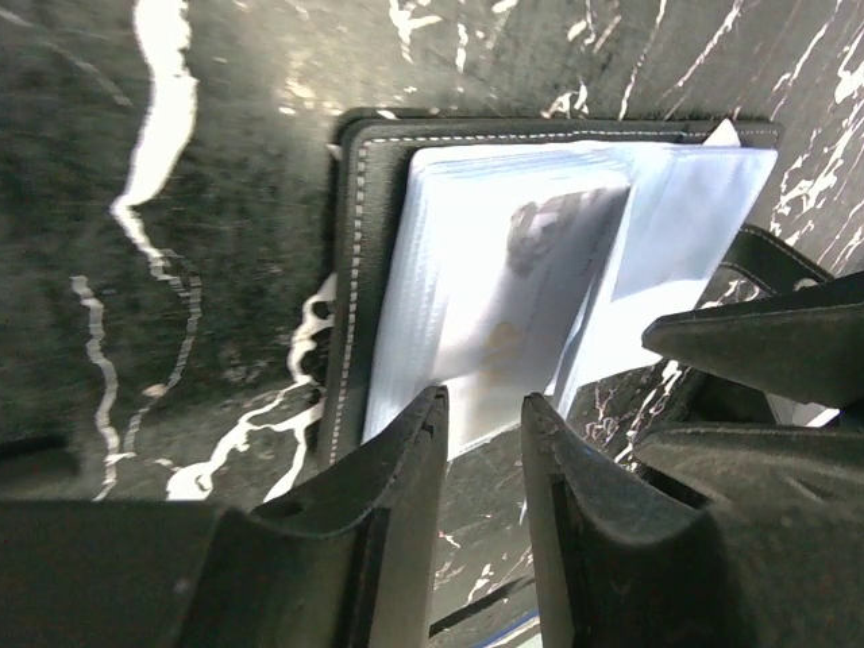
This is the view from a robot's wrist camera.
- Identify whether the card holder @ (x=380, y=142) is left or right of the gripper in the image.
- That's left.
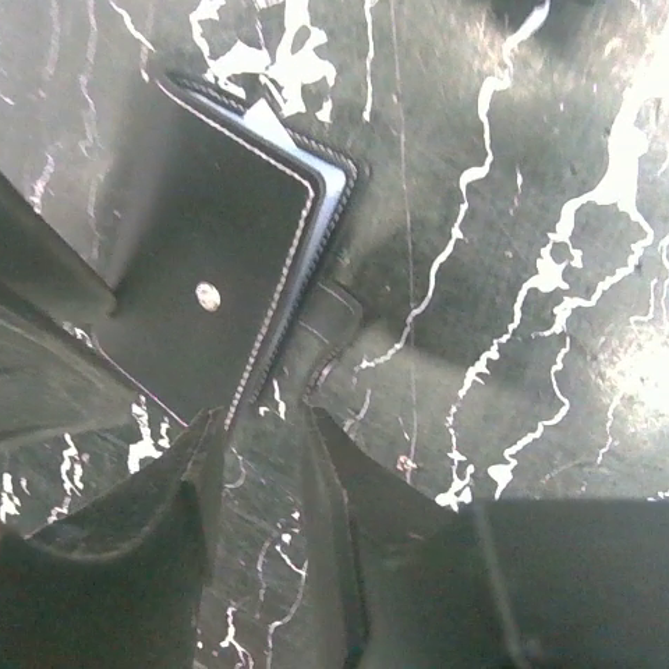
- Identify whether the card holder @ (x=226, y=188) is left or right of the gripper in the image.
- That's left.
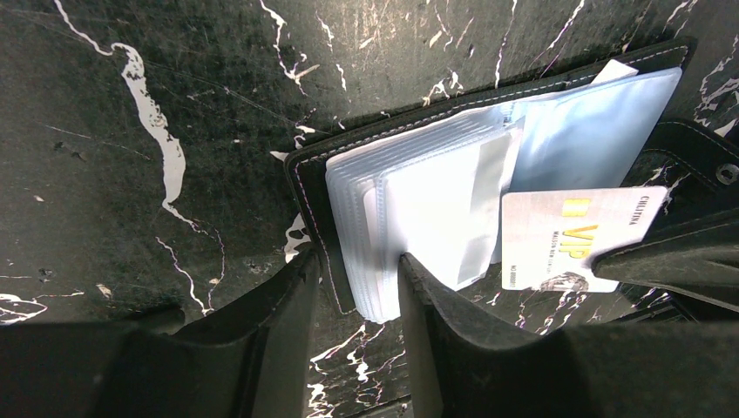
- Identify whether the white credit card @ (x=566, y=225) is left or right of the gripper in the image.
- That's right.
